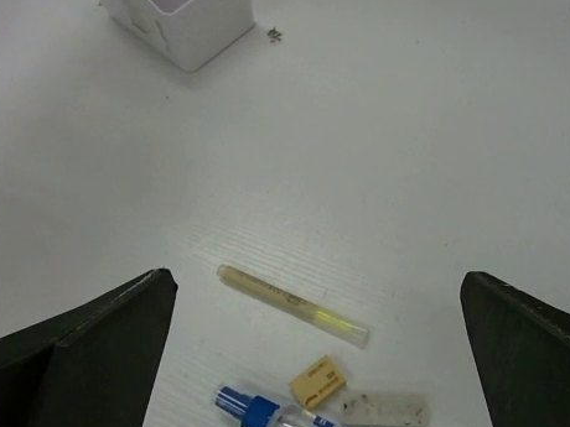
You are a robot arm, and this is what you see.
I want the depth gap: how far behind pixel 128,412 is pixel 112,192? 29.7 cm.
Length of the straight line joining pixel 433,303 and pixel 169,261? 19.9 cm.
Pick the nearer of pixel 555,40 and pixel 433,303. Pixel 433,303.
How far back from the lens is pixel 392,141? 40.6 cm.
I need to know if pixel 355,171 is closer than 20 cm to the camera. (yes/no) No.
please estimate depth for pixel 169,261 37.9 cm.
